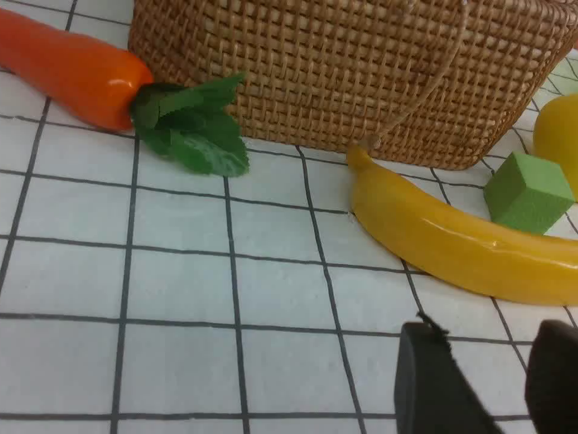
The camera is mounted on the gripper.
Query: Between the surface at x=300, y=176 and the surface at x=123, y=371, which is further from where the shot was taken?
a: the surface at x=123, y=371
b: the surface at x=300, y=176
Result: b: the surface at x=300, y=176
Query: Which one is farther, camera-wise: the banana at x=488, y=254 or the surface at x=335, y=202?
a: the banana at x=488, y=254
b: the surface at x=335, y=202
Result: b: the surface at x=335, y=202
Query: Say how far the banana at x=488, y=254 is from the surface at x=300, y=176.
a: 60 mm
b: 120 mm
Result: b: 120 mm
